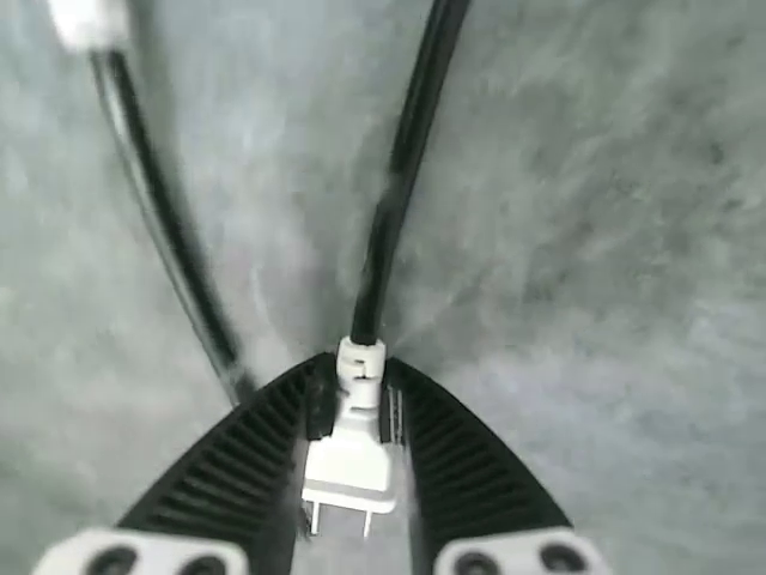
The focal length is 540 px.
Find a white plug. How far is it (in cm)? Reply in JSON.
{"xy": [89, 24], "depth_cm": 9.3}
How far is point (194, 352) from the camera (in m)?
0.13
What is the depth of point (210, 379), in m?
0.14
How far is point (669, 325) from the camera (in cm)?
12.6
